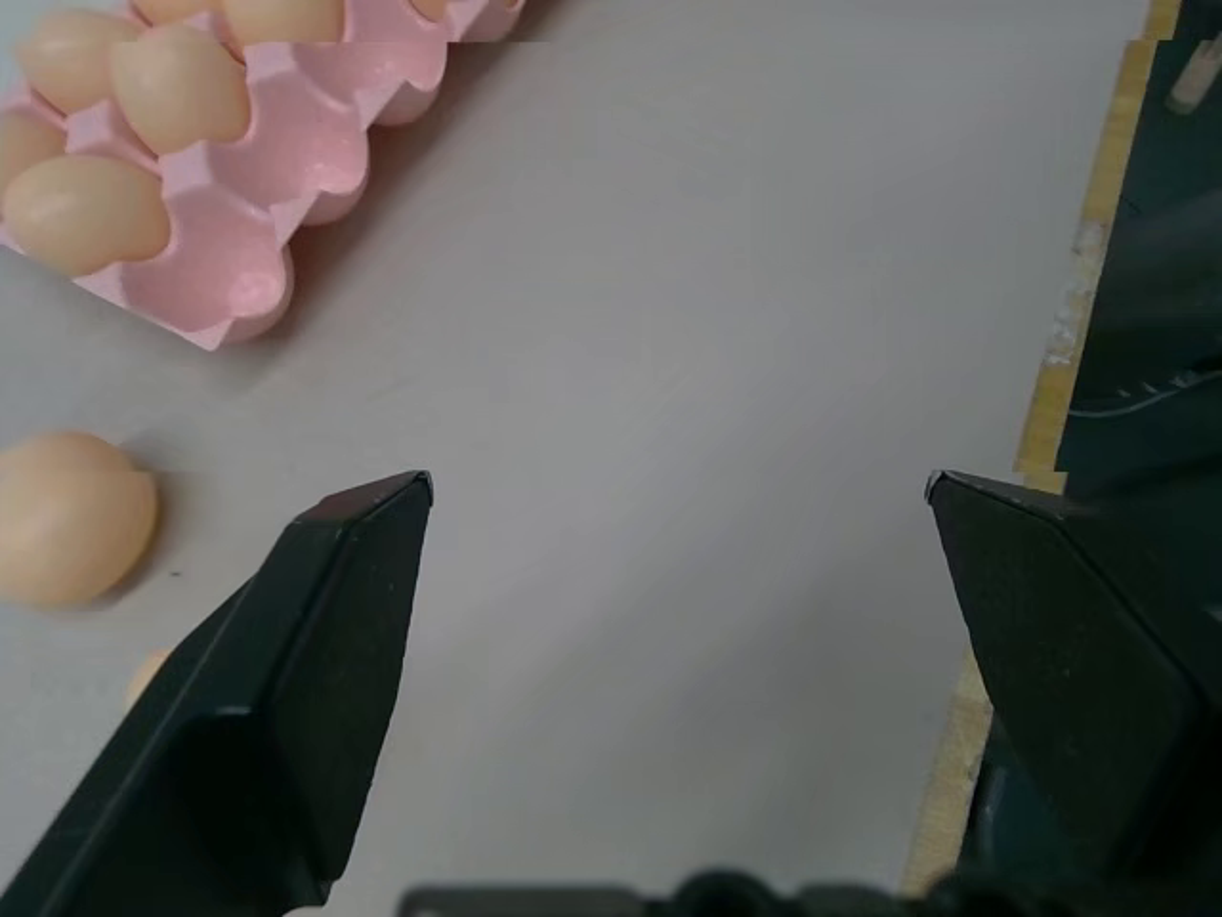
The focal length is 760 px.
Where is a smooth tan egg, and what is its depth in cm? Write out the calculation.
Position in the image: (83, 214)
Edges: (70, 156), (100, 268)
Apparent size = √((100 - 70)² + (268 - 156)²) = 116 px
True size ≈ 3.5 cm
Depth = focal length · true size / apparent size = 760 · 3.5 / 116 = 22.9 cm
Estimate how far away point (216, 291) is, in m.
0.231
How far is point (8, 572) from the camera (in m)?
0.190
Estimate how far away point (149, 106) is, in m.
0.226
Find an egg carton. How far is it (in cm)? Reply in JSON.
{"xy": [218, 287], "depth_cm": 23.1}
